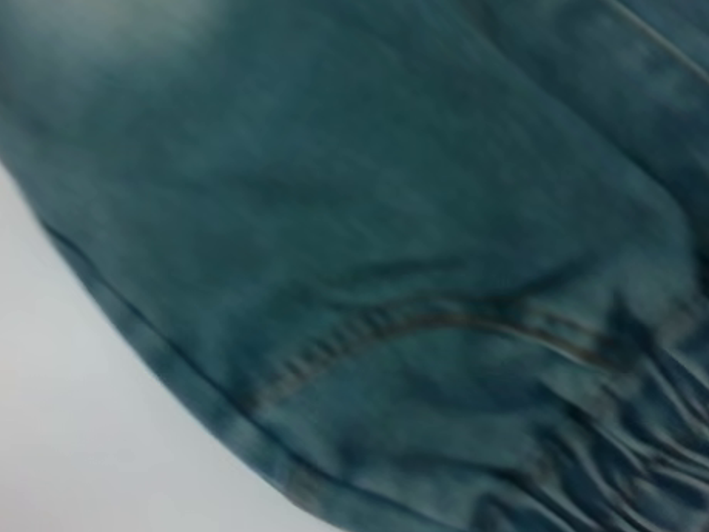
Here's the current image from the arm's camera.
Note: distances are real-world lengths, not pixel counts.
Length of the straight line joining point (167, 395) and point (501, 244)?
11.8 centimetres.

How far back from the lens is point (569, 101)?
29.5 centimetres.

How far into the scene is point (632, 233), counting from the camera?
27.5 centimetres.

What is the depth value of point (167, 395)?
30.4 centimetres.

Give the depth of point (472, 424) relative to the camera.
27.0 centimetres.

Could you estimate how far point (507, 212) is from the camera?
28.9 centimetres.

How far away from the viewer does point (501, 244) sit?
28.6 centimetres.

